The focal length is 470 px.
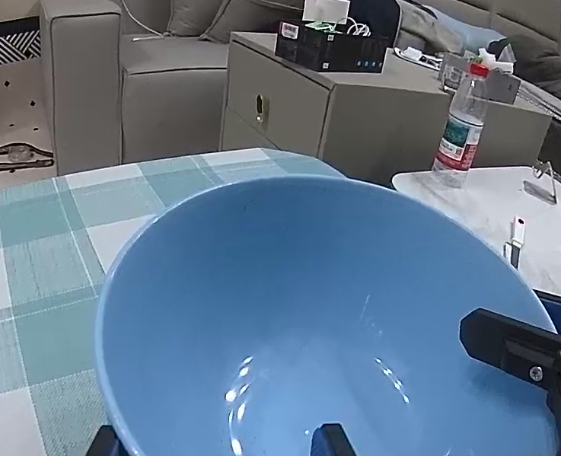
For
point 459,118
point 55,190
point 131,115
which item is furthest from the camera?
point 131,115

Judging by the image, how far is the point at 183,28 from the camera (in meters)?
1.574

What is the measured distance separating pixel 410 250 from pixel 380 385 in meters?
0.064

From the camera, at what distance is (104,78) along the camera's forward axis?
3.673ft

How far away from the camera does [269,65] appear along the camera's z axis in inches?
35.46

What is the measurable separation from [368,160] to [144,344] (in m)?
0.744

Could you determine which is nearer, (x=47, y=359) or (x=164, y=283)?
(x=164, y=283)

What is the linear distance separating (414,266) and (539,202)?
31.91 inches

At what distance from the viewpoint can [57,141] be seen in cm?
115.4

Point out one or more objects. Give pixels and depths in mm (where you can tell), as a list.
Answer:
- blue bowl [303, 356]: 214 mm
- water bottle [457, 135]

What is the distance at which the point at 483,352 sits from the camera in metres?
0.158

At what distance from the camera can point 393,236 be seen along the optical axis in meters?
0.216

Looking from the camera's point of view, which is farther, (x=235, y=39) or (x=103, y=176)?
(x=235, y=39)

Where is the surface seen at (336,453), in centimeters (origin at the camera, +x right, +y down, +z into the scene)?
(1.4, 5.2, 10.0)

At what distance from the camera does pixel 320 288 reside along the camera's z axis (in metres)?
0.222

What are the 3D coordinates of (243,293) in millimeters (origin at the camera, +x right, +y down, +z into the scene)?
(-17, 29, 208)

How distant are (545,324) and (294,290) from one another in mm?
115

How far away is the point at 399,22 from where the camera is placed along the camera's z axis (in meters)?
1.470
